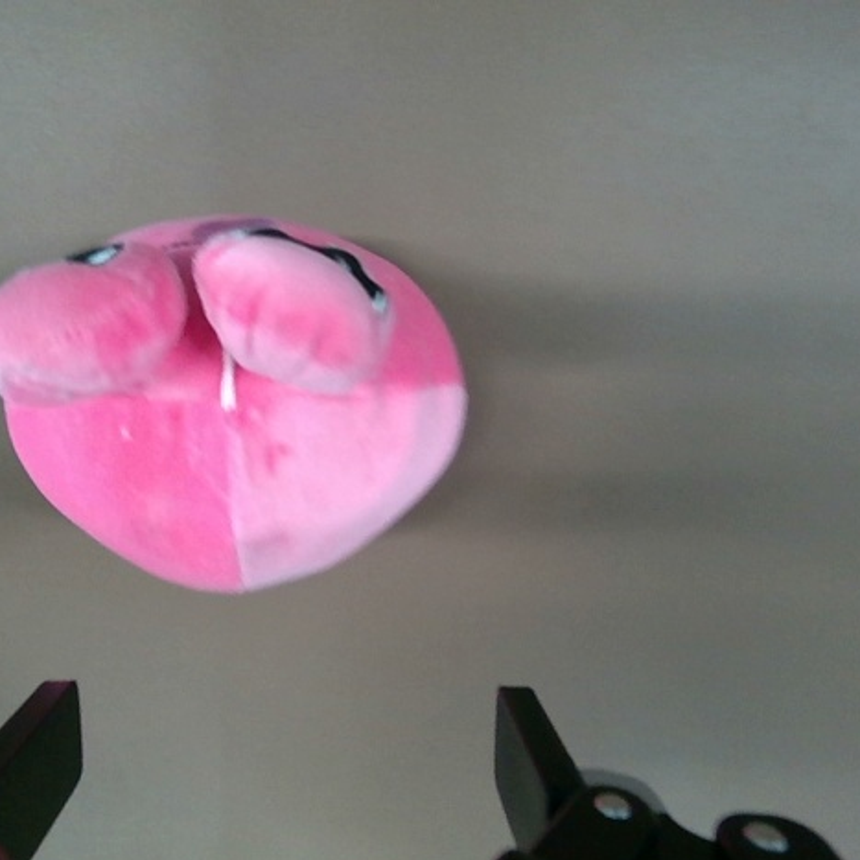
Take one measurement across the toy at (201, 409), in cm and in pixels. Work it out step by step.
Actual span ≈ 17.7 cm
Edge pixels: (28, 473), (441, 321)
Apparent span = √((441 - 28)² + (473 - 321)²) = 440 px
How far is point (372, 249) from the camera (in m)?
0.347
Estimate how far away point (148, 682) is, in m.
0.436
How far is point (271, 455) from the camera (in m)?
0.230
